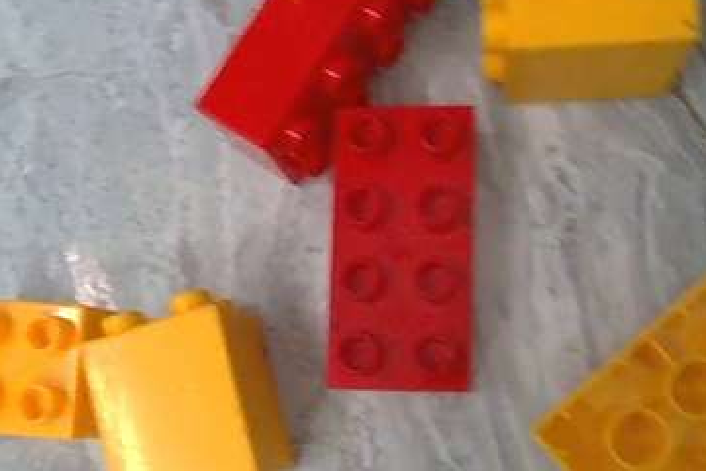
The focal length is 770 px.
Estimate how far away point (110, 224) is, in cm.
19.9
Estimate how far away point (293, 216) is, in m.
0.192
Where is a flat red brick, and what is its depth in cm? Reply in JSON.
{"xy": [404, 246], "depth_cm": 16.8}
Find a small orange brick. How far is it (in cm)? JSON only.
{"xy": [16, 367], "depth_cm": 17.9}
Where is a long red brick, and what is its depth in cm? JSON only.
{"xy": [322, 22], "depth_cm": 16.4}
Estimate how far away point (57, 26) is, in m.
0.207
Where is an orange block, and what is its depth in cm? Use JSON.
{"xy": [187, 407], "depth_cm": 15.9}
